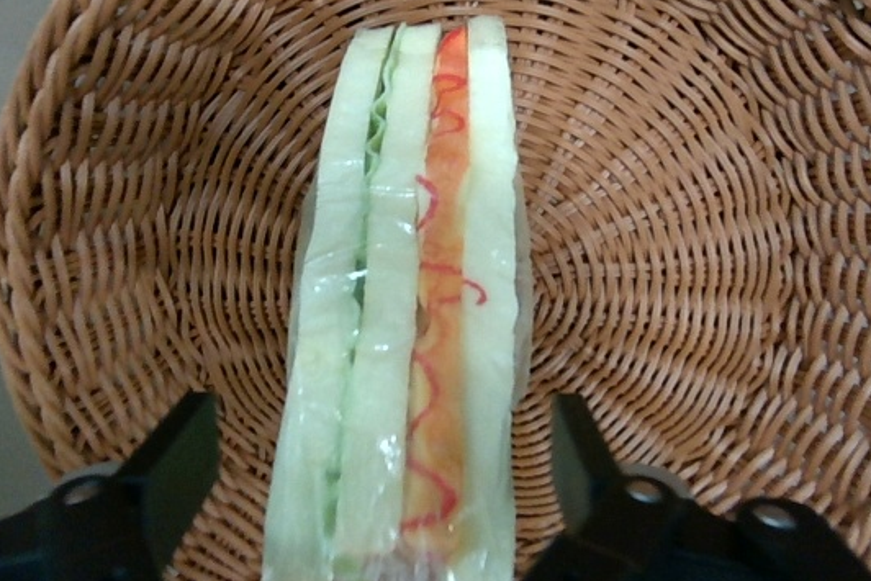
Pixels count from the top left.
Tell me the horizontal and vertical moves to align the end effector with the sandwich near (408, 313). Use mm.
Answer:
6 millimetres right; 33 millimetres up
Looking at this photo, what's the depth of the sandwich near (408, 313) (mm)?
Answer:
around 137 millimetres
